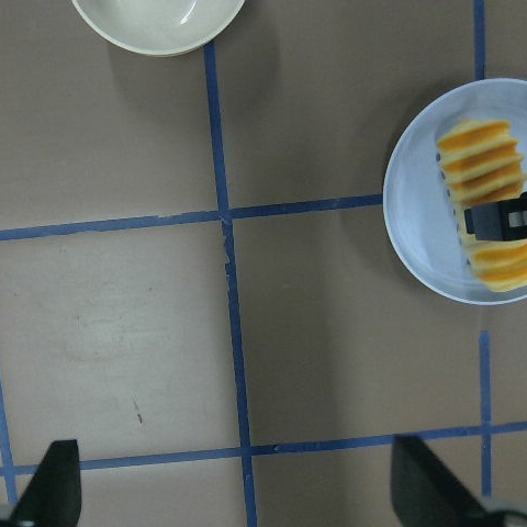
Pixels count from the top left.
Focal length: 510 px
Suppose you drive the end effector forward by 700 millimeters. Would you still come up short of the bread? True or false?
False
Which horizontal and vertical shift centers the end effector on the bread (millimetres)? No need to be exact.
Right 228 millimeters, up 119 millimeters
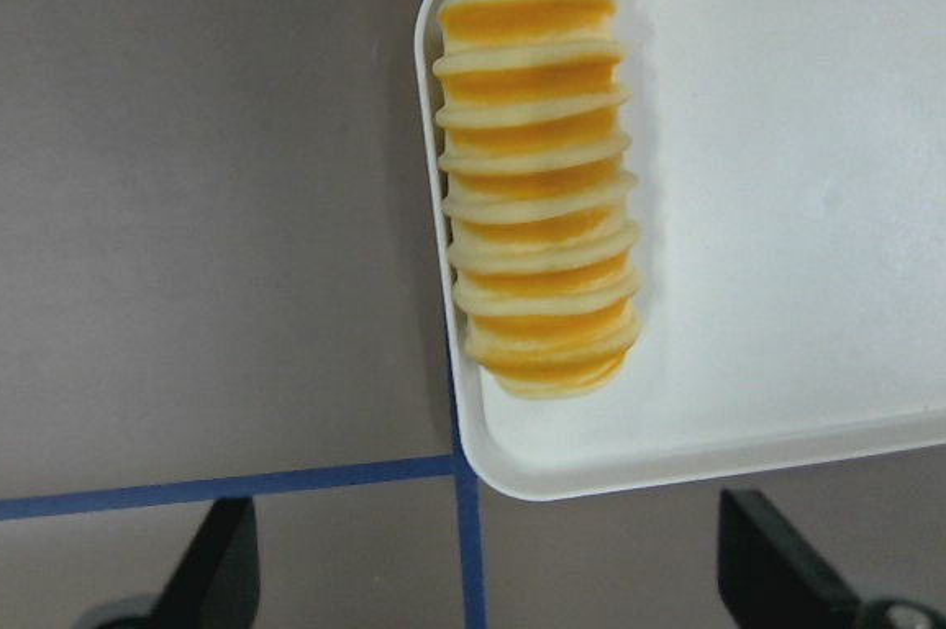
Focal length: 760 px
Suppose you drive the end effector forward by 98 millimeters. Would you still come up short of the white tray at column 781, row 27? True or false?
True
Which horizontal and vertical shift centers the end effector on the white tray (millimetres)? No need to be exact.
Right 117 millimeters, up 120 millimeters
